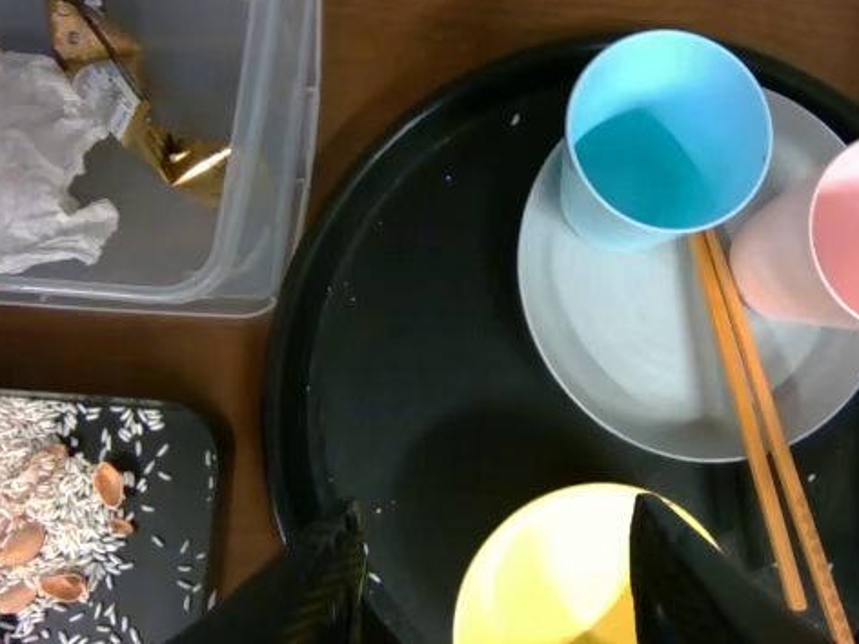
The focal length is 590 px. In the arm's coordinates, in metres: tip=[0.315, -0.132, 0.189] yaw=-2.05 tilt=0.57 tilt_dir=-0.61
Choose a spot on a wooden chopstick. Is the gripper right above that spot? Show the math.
Wooden chopstick: at (785, 464)
Spot straight below the gripper: (467, 428)
Gap right in the image: about 0.144 m
Gap up in the image: about -0.014 m
Image right, in the arm's axes = (cos(yaw), sin(yaw)) = (cos(-2.05), sin(-2.05)) = (-0.461, -0.887)
Image up, in the arm's axes = (-sin(yaw), cos(yaw)) = (0.887, -0.461)
Move = gap right * image right + gap up * image up = 0.144 * (-0.461, -0.887) + (-0.014) * (0.887, -0.461) = (-0.079, -0.121) m
Target = tip + move = (0.315, -0.132) + (-0.079, -0.121) = (0.236, -0.253) m
Length of the move = sqrt((-0.079)^2 + (-0.121)^2) = 0.145 m
Lined up (within 0.02 m)? 0.145 >= 0.02, so no
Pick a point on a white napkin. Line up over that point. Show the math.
White napkin: at (10, 126)
Spot straight below the gripper: (467, 428)
Gap right in the image: about -0.201 m
Gap up in the image: about 0.130 m
Image right, in the arm's axes = (cos(yaw), sin(yaw)) = (cos(-2.05), sin(-2.05)) = (-0.461, -0.887)
Image up, in the arm's axes = (-sin(yaw), cos(yaw)) = (0.887, -0.461)
Move = gap right * image right + gap up * image up = -0.201 * (-0.461, -0.887) + 0.130 * (0.887, -0.461) = (0.208, 0.118) m
Target = tip + move = (0.315, -0.132) + (0.208, 0.118) = (0.523, -0.014) m
Length of the move = sqrt(0.208^2 + 0.118^2) = 0.239 m
Already lined up (within 0.02 m)? 0.239 >= 0.02, so no
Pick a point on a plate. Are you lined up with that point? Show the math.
Plate: at (616, 306)
Spot straight below the gripper: (467, 428)
Gap right in the image: about 0.073 m
Gap up in the image: about 0.061 m
Image right, in the arm's axes = (cos(yaw), sin(yaw)) = (cos(-2.05), sin(-2.05)) = (-0.461, -0.887)
Image up, in the arm's axes = (-sin(yaw), cos(yaw)) = (0.887, -0.461)
Move = gap right * image right + gap up * image up = 0.073 * (-0.461, -0.887) + 0.061 * (0.887, -0.461) = (0.020, -0.093) m
Target = tip + move = (0.315, -0.132) + (0.020, -0.093) = (0.335, -0.225) m
Length of the move = sqrt(0.020^2 + (-0.093)^2) = 0.095 m
Lined up (within 0.02 m)? 0.095 >= 0.02, so no
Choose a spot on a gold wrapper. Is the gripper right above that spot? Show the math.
Gold wrapper: at (97, 50)
Spot straight below the gripper: (467, 428)
Gap right in the image: about -0.163 m
Gap up in the image: about 0.163 m
Image right, in the arm's axes = (cos(yaw), sin(yaw)) = (cos(-2.05), sin(-2.05)) = (-0.461, -0.887)
Image up, in the arm's axes = (-sin(yaw), cos(yaw)) = (0.887, -0.461)
Move = gap right * image right + gap up * image up = -0.163 * (-0.461, -0.887) + 0.163 * (0.887, -0.461) = (0.220, 0.069) m
Target = tip + move = (0.315, -0.132) + (0.220, 0.069) = (0.535, -0.063) m
Length of the move = sqrt(0.220^2 + 0.069^2) = 0.231 m
Lined up (within 0.02 m)? 0.231 >= 0.02, so no
